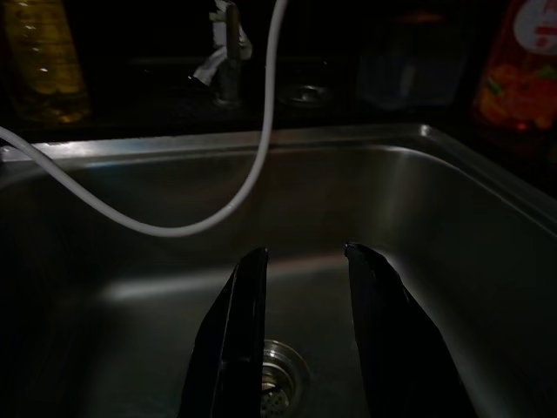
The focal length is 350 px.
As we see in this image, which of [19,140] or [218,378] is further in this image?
[19,140]

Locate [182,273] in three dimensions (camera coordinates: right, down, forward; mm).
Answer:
(-124, 90, 450)

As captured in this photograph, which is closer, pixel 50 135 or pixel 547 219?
pixel 547 219

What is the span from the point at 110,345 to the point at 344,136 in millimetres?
370

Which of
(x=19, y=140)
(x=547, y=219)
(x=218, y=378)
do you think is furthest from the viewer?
(x=19, y=140)

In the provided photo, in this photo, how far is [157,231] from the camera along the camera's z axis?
15.44 inches

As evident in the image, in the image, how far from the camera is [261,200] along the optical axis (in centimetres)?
43.6

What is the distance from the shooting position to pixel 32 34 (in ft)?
1.180

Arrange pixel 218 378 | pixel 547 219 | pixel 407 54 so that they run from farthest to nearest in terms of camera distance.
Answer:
pixel 407 54
pixel 547 219
pixel 218 378

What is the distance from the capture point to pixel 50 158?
0.365 m

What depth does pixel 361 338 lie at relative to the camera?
8.7 cm

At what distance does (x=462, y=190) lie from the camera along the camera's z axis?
0.375 meters

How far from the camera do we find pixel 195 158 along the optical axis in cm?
40.1

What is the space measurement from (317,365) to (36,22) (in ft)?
1.516

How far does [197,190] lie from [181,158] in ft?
0.138

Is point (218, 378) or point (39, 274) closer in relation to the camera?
point (218, 378)

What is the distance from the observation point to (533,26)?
0.364m

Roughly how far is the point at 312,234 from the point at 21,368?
0.347 m

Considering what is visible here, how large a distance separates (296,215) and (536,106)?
301 mm

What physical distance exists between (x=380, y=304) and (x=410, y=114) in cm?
43.1

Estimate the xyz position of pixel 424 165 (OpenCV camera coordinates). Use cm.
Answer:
(17.2, -4.4, 41.6)

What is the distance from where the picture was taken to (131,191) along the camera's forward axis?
1.301 ft

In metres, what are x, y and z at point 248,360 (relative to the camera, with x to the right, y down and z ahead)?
(-0.006, 0.029, 0.064)
